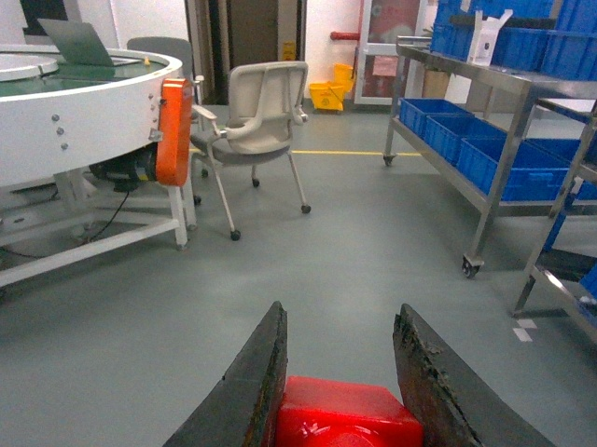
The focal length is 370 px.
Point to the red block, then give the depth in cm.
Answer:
(346, 413), 7.8 cm

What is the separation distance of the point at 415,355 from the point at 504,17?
2.206 m

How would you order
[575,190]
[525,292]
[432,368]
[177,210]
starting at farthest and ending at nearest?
1. [177,210]
2. [525,292]
3. [575,190]
4. [432,368]

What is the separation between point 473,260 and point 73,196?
1985 mm

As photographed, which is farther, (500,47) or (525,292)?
(500,47)

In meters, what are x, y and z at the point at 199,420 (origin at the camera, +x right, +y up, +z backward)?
(-0.017, -0.032, -0.063)

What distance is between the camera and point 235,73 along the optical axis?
161.6 centimetres

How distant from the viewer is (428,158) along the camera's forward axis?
7.328ft

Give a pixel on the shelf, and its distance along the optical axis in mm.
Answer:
(505,160), 1510 mm

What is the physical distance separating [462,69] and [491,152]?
0.460m

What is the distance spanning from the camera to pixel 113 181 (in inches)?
63.43

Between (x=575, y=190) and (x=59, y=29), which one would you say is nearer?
(x=575, y=190)

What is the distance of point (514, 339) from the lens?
147.7 centimetres

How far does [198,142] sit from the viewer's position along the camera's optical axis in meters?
2.037

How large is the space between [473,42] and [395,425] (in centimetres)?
221.8

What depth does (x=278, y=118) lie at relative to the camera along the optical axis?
6.167 ft

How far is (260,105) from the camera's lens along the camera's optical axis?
1.758 m

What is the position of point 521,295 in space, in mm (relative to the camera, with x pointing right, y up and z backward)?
(901, -260, -1534)

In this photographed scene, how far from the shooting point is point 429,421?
2.97 inches
